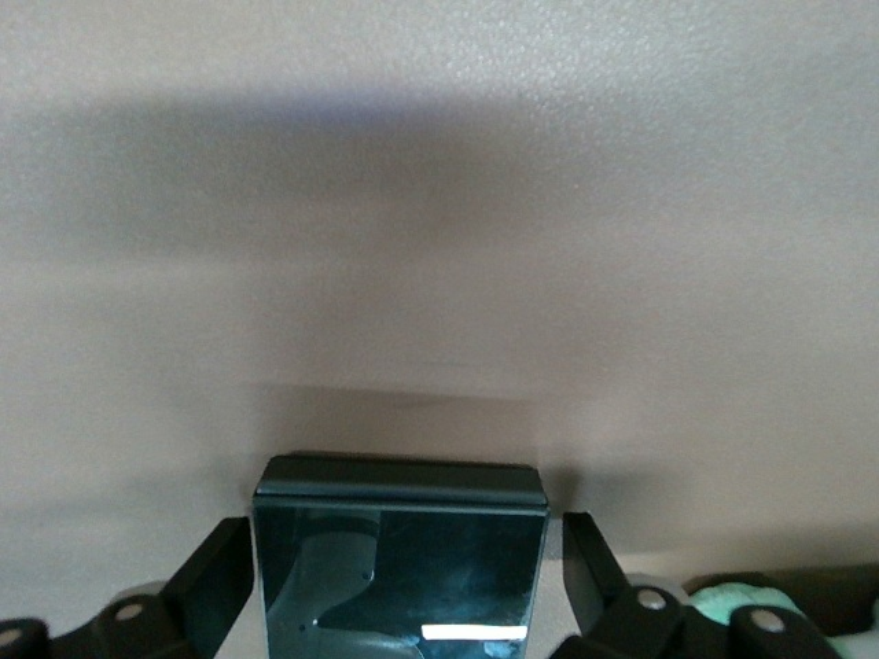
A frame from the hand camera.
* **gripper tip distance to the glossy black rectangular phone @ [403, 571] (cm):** 3
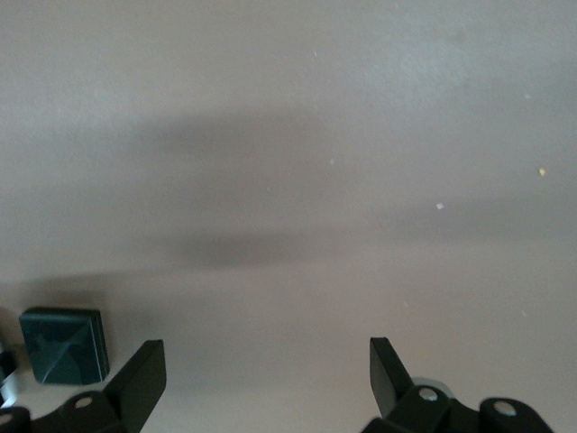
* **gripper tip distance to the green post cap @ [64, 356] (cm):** 29
